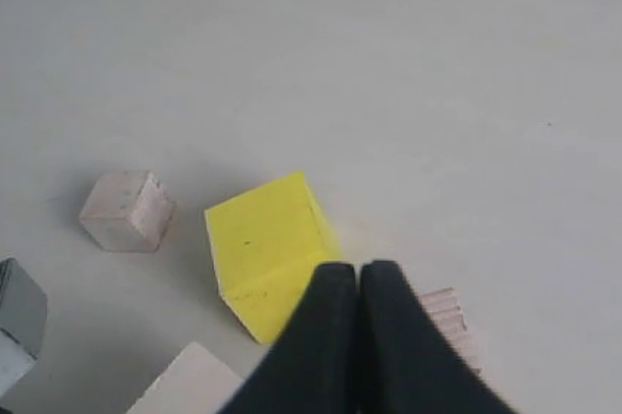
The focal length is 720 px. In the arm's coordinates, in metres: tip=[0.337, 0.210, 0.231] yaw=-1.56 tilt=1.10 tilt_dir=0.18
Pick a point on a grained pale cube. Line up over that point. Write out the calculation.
Grained pale cube: pixel (130, 208)
Spot straight below the gripper: below the image
Error right in the image ≈ -0.219 m
Error up in the image ≈ 0.209 m
Image right, in the arm's axes = (cos(yaw), sin(yaw)) = (cos(-1.56), sin(-1.56)) = (0.011, -1.000)
Image up, in the arm's axes = (-sin(yaw), cos(yaw)) = (1.000, 0.011)
Move = error right × image right + error up × image up = -0.219 × (0.011, -1.000) + 0.209 × (1.000, 0.011) = (0.207, 0.221) m
New position = tip + move = (0.337, 0.210) + (0.207, 0.221) = (0.544, 0.431) m
Length of the move = √(0.207² + 0.221²) = 0.303 m
Lined up before the move (within 0.02 m)? 0.303 ≥ 0.02, so no
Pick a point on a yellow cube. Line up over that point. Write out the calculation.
Yellow cube: pixel (270, 232)
Spot straight below the gripper: below the image
Error right in the image ≈ -0.107 m
Error up in the image ≈ 0.156 m
Image right, in the arm's axes = (cos(yaw), sin(yaw)) = (cos(-1.56), sin(-1.56)) = (0.011, -1.000)
Image up, in the arm's axes = (-sin(yaw), cos(yaw)) = (1.000, 0.011)
Move = error right × image right + error up × image up = -0.107 × (0.011, -1.000) + 0.156 × (1.000, 0.011) = (0.155, 0.109) m
New position = tip + move = (0.337, 0.210) + (0.155, 0.109) = (0.492, 0.319) m
Length of the move = √(0.155² + 0.109²) = 0.189 m
Lined up before the move (within 0.02 m)? 0.189 ≥ 0.02, so no
